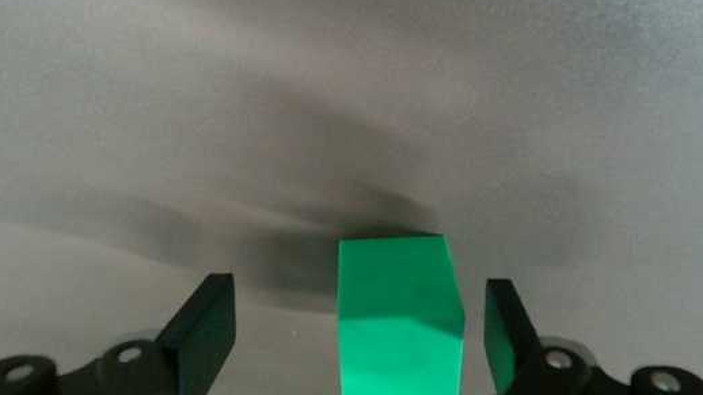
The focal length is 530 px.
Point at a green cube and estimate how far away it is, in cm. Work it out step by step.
Position in the image: (398, 296)
Edges: (339, 322), (463, 316)
Size in the image = √((463 − 339)² + (322 − 316)²) = 124 px
Real size ≈ 3.1 cm
Distance = focal length × real size / size in the image = 530 × 3.1 / 124 = 13.2 cm
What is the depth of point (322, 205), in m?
0.156
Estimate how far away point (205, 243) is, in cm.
15.9
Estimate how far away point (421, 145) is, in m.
0.148
